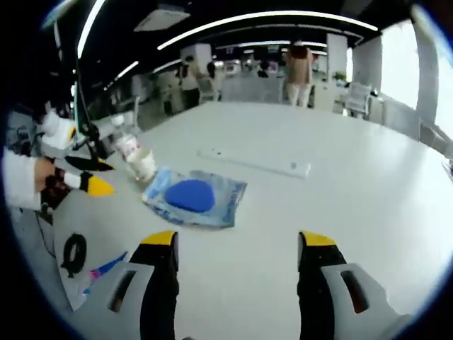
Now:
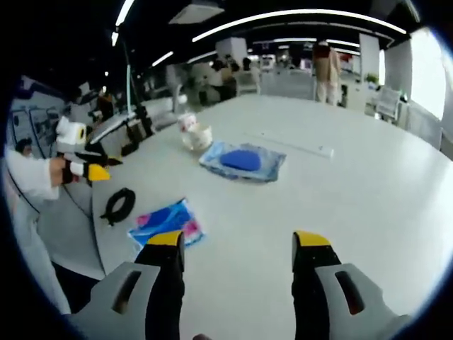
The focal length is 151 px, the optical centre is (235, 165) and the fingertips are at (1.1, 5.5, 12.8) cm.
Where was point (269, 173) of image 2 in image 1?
[225, 214]
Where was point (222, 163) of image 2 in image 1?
[167, 202]
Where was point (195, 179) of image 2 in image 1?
[139, 224]
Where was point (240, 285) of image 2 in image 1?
out of view
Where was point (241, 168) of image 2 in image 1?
[189, 208]
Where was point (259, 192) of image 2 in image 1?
[213, 240]
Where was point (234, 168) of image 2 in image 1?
[181, 208]
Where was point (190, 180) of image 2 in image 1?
[134, 224]
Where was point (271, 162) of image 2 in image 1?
[227, 196]
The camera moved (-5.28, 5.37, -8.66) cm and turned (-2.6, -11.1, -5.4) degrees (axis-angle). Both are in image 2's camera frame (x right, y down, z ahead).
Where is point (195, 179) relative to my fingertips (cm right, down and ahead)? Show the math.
In image 1: (139, 224)
Lens distortion: too large to triangulate
Depth by eye ≈ 35.9 cm
Right of the camera ≈ -9.6 cm
Down from the camera ≈ 3.5 cm
From the fingertips = (right, down, depth) - fingertips = (-9.6, 3.5, 35.9) - (1.1, 5.5, 12.8) = (-10.7, -2.0, 23.1) cm
Would the fingertips close on that exact spot? no
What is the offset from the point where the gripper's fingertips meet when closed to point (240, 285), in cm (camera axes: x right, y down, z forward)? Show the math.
In image 1: out of view, so can't triangulate
Depth by eye ≈ 16.0 cm
Right of the camera ≈ 0.7 cm
Down from the camera ≈ 16.8 cm
From the fingertips = (right, down, depth) - fingertips = (0.7, 16.8, 16.0) - (1.1, 5.5, 12.8) = (-0.4, 11.3, 3.2) cm
Would the fingertips close on that exact spot? no
